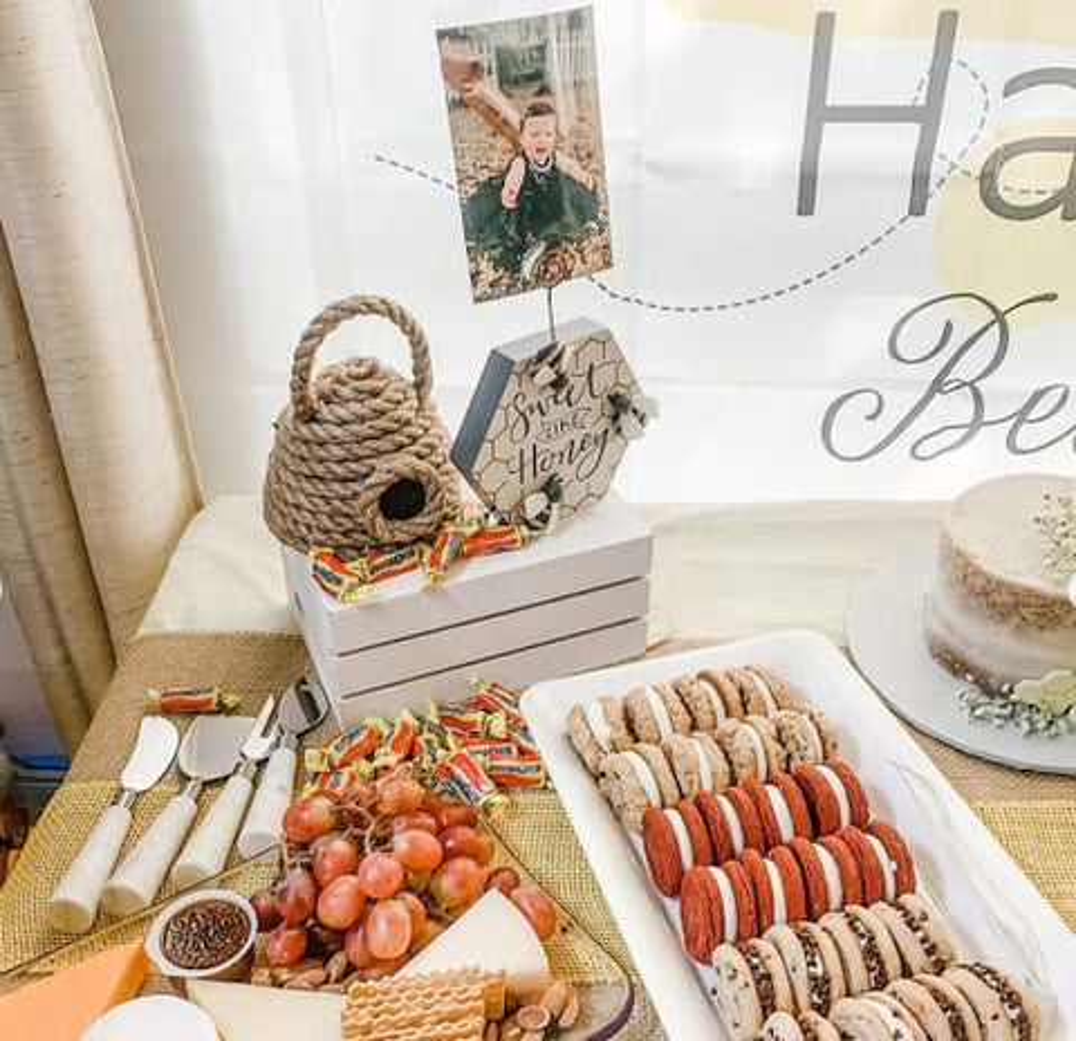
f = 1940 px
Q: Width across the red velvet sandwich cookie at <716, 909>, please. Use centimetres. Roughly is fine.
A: It's about 5 centimetres across.
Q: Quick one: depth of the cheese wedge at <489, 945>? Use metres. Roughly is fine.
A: The depth is 0.95 metres.
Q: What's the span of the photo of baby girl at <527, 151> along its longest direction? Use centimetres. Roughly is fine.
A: It measures roughly 14 centimetres.
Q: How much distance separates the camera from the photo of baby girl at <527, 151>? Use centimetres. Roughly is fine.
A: The depth is 104 centimetres.
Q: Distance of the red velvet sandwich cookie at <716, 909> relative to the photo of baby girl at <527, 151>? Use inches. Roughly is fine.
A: Best guess: 16 inches.
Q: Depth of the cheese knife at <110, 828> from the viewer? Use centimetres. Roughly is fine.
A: Roughly 104 centimetres from the viewpoint.
